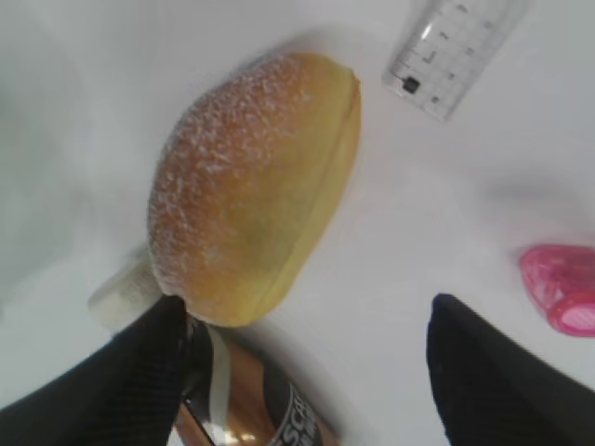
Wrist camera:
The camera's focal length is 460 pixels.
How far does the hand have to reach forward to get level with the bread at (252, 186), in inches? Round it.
1 in.
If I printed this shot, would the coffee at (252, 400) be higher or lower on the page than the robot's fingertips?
In the shot, the coffee at (252, 400) appears lower than the robot's fingertips.
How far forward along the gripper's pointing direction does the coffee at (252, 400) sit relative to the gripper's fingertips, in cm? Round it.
It's 6 cm.
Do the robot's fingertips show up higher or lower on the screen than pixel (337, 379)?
In the camera image, the robot's fingertips appear higher than pixel (337, 379).
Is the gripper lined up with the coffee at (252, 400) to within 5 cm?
no
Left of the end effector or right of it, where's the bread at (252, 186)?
Left for the bread at (252, 186).
